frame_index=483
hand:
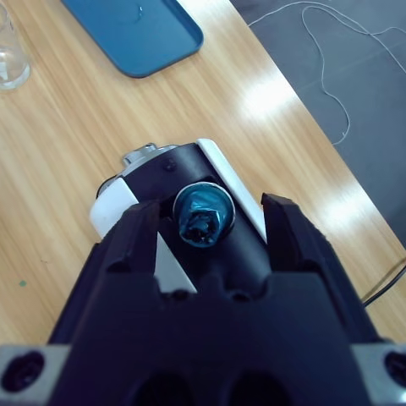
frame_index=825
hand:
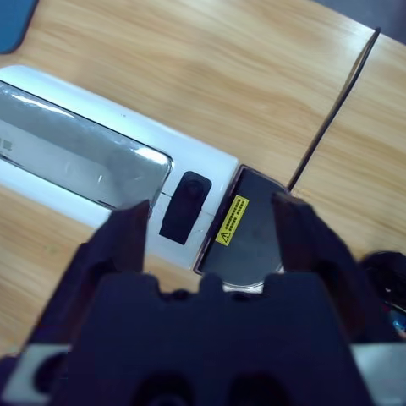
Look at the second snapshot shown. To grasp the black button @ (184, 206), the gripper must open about 2.1 cm.
